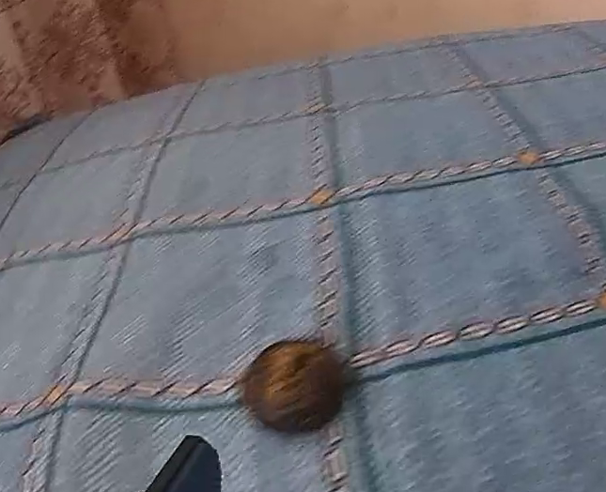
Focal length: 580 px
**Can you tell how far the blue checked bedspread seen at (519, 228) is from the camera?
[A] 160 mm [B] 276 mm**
B

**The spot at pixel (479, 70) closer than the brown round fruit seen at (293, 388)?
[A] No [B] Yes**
A

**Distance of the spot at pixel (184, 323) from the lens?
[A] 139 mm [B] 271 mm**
B

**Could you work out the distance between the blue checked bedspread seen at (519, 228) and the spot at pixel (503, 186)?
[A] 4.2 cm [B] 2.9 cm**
A

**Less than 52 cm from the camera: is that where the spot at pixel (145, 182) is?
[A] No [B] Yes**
B

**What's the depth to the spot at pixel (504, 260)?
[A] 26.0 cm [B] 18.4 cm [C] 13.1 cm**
A

